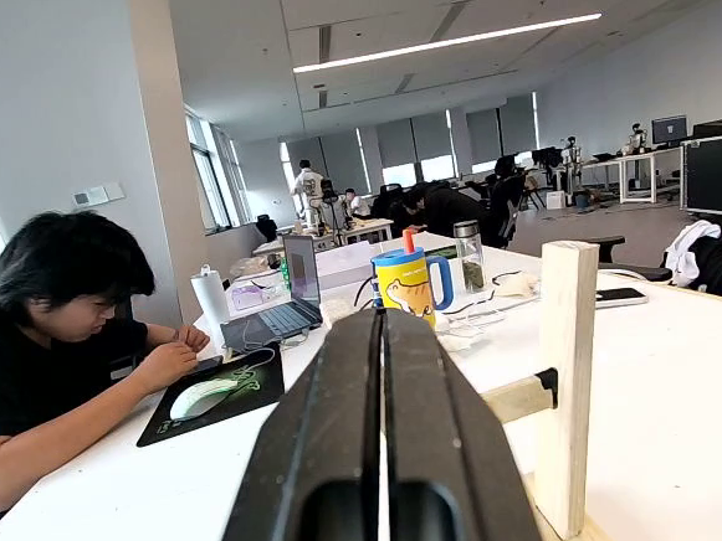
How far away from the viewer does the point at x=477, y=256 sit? 33.2 inches
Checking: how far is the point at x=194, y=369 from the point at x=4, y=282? 13.0 inches
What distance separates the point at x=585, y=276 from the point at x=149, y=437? 23.5 inches
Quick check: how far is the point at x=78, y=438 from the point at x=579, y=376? 25.4 inches
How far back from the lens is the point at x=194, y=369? 28.2 inches
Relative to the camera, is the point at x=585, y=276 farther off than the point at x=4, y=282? nope
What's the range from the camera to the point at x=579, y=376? 8.0 inches
